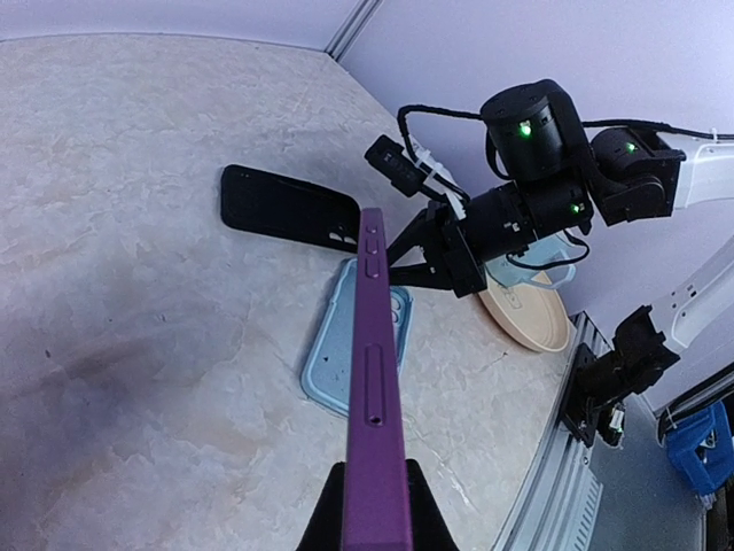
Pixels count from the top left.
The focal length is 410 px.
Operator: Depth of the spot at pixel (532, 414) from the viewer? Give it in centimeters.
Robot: about 41 centimeters
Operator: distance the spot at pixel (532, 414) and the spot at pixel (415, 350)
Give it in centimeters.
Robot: about 17 centimeters
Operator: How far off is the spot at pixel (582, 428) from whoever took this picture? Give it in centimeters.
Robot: about 43 centimeters
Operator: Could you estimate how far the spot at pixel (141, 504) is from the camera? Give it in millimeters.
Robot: about 171 millimeters
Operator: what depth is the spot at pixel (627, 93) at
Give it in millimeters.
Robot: about 519 millimeters
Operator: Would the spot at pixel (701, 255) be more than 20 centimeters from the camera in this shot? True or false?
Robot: true
